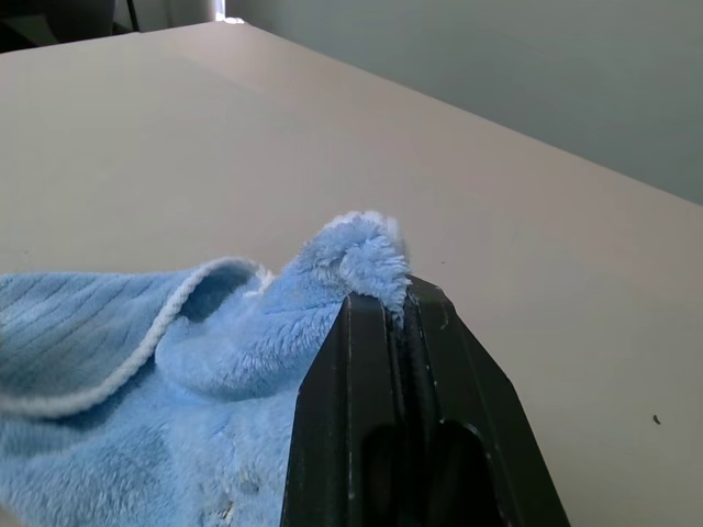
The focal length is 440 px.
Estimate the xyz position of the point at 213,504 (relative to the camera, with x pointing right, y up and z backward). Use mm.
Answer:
(-32, -60, -106)

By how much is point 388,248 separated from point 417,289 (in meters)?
0.01

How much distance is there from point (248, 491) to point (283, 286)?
50 millimetres

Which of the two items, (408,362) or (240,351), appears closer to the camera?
(408,362)

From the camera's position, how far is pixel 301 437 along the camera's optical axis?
6.0 centimetres

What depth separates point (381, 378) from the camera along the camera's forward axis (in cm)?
6.5

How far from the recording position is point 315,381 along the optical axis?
2.65 inches

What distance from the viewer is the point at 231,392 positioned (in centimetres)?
12.0

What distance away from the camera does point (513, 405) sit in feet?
0.21

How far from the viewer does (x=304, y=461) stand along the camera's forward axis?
0.06 metres

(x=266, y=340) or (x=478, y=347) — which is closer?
(x=478, y=347)

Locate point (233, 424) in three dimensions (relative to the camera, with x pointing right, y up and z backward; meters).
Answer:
(-0.030, -0.044, -0.117)

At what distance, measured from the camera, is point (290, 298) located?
110 mm

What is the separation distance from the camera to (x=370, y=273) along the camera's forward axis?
0.296ft

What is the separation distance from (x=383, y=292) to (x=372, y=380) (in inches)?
0.94

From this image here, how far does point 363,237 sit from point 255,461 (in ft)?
0.20

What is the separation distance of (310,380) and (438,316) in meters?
0.02

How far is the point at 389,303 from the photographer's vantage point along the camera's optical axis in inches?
3.28

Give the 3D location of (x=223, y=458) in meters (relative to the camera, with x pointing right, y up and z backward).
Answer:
(-0.032, -0.051, -0.112)

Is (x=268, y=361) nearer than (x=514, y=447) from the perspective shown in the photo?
No
